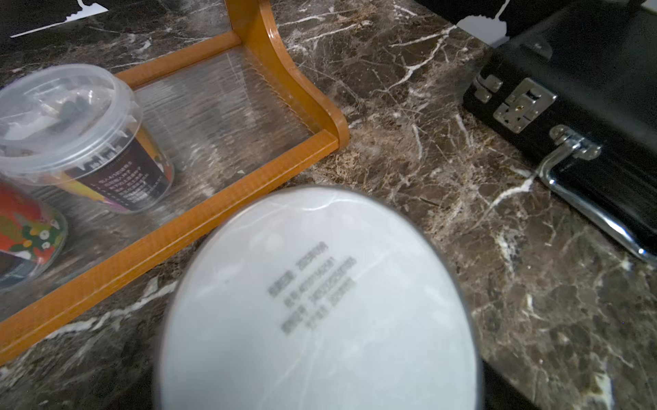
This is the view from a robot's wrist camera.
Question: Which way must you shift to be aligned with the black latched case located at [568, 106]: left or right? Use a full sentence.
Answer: The black latched case located at [568, 106] is positioned to the gripper's right.

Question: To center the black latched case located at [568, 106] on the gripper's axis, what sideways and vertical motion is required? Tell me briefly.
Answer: Go 0.193 metres to the right and 0.067 metres up.

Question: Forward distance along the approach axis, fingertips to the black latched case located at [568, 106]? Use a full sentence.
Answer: Counting only the direction the gripper points, the black latched case located at [568, 106] is ahead of the jaw tips by 0.128 metres.

